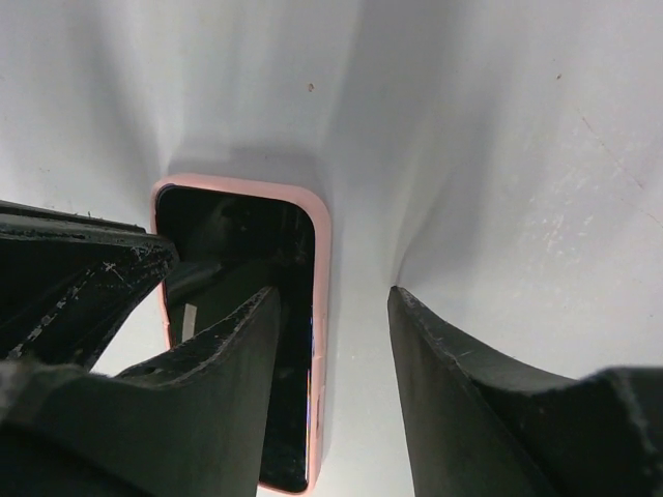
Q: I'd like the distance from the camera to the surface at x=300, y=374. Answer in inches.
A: 6.8 in, roughly.
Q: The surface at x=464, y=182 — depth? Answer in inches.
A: I'd estimate 5.4 in.
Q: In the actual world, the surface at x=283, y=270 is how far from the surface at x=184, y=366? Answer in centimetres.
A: Roughly 7.9 cm.
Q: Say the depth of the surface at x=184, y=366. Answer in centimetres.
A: Approximately 8.1 cm.
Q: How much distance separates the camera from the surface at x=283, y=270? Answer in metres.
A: Estimated at 0.158 m.
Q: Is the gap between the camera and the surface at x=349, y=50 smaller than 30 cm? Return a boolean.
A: true
